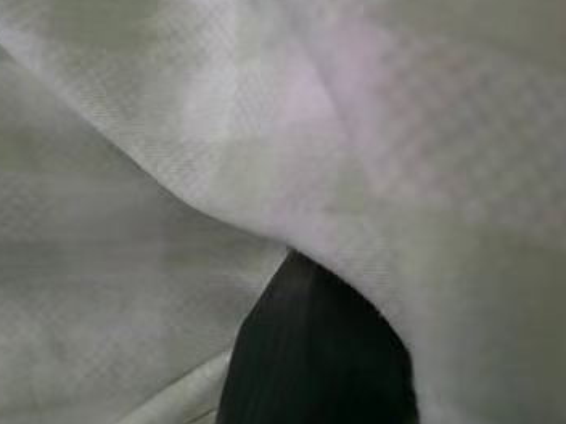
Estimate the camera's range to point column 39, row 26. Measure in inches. Approximately 3.0 inches.
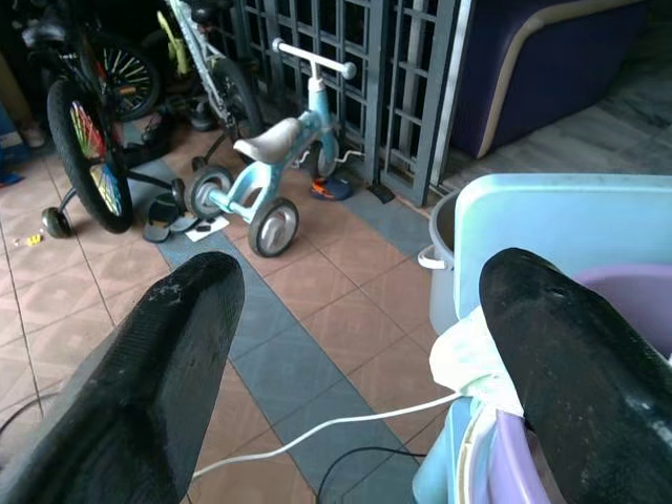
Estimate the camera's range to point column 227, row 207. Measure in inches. Approximately 49.9 inches.
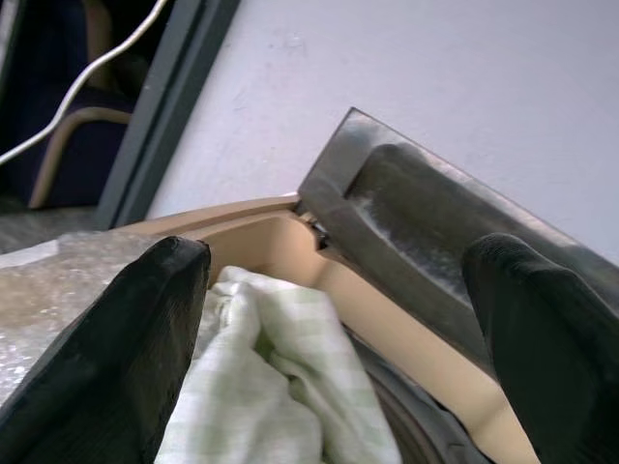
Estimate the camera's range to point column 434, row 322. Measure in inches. Approximately 18.1 inches.
